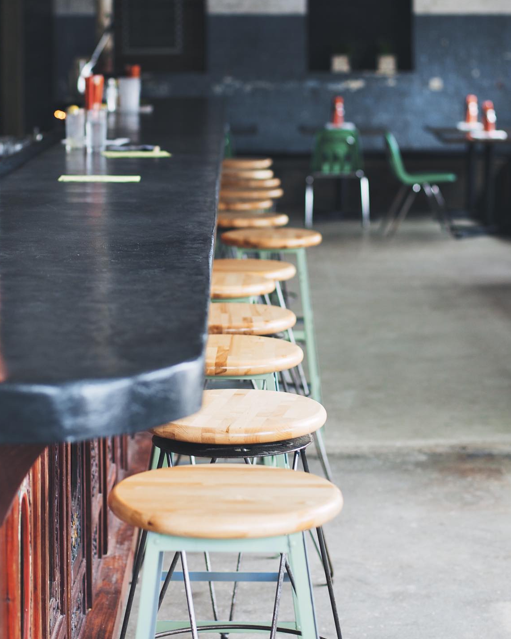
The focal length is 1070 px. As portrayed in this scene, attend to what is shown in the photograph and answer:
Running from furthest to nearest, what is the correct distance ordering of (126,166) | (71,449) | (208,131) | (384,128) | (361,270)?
(384,128) → (361,270) → (208,131) → (126,166) → (71,449)

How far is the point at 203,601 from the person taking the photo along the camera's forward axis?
2.71m

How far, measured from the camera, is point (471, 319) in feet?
19.7

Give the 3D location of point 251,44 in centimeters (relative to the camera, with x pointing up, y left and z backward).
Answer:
(289, 4, -1130)

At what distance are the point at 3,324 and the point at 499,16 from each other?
10.8 metres

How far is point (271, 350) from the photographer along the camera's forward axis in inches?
94.1

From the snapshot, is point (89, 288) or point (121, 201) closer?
point (89, 288)

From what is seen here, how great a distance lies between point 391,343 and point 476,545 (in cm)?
248

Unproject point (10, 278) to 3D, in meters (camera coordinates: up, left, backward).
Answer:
(0.06, 0.37, -1.60)

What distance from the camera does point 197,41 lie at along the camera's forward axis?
11.4 meters

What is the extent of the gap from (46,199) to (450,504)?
160cm

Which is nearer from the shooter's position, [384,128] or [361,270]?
[361,270]

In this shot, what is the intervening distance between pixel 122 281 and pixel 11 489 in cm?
42

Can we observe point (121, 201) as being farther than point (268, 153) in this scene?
No

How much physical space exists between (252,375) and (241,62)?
945 cm

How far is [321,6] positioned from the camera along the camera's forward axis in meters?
11.5

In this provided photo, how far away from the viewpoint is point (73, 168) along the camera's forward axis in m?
3.25

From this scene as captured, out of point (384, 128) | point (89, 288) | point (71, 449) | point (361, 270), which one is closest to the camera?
point (89, 288)

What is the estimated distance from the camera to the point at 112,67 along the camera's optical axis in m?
10.4

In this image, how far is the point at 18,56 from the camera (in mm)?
9094

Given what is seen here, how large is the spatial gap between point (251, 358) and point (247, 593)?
76 centimetres

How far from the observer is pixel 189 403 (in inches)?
45.0

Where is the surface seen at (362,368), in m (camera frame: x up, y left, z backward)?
(-0.23, -0.49, -4.96)
